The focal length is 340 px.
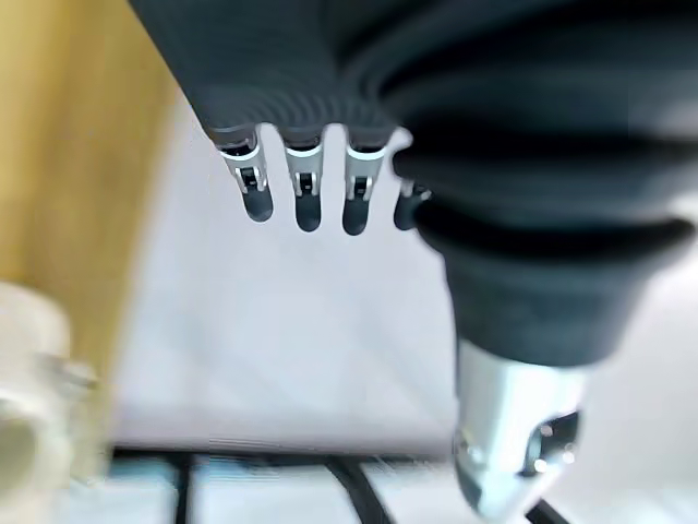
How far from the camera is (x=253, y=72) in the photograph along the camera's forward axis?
6.0 centimetres

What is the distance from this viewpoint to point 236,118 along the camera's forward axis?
0.252 feet

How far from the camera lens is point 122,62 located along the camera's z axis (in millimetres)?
192

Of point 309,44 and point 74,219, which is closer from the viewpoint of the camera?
point 309,44

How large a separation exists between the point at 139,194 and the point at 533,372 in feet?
0.783

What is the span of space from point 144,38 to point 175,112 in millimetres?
51

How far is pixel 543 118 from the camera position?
3.7 centimetres

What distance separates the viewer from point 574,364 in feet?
0.199

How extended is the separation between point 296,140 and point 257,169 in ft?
0.153

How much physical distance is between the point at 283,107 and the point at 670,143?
0.204 feet

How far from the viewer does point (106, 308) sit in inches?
8.96

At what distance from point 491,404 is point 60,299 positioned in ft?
0.831

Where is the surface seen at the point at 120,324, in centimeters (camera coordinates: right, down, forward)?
(-17.6, 3.1, 25.4)

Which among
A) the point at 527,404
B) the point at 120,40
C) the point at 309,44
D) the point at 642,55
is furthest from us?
the point at 120,40

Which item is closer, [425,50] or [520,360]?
[425,50]

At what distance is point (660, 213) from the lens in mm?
43

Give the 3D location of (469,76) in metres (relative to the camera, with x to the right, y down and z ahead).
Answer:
(0.014, -0.026, 0.043)

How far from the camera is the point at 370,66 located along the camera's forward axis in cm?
4.9

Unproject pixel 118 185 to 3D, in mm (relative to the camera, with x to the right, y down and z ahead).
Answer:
(-146, -60, 208)

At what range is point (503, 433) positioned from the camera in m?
0.101

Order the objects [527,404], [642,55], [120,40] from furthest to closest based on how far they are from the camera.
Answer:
[120,40], [527,404], [642,55]

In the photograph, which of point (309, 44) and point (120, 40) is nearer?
point (309, 44)

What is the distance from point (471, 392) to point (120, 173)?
230mm
